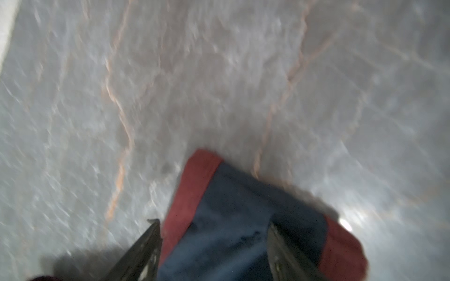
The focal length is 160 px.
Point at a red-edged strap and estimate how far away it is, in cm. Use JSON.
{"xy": [204, 162], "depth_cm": 10.2}
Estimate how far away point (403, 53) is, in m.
0.068
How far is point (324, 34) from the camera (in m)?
0.074
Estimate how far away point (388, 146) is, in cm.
7.4
